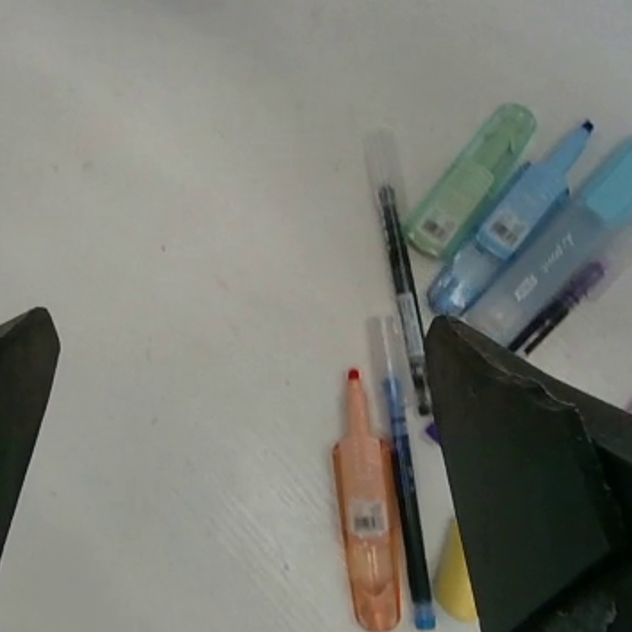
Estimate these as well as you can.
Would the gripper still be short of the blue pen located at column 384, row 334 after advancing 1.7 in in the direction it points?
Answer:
Yes
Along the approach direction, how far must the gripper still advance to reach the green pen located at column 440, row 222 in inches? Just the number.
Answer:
5.6
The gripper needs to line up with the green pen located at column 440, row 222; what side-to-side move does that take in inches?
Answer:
3.4 to the right
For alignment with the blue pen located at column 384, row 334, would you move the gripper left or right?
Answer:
right
